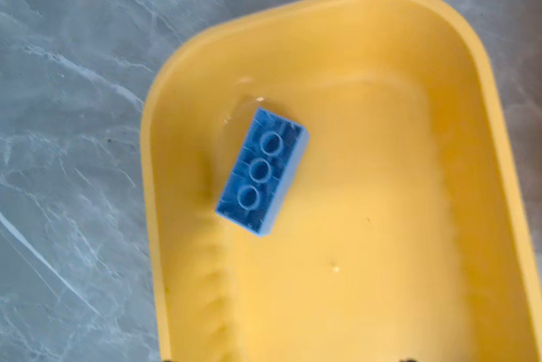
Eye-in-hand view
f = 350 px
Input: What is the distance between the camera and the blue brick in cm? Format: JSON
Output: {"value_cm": 20.4}
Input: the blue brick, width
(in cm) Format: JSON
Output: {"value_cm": 3.4}
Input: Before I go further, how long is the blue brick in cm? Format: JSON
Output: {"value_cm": 6.4}
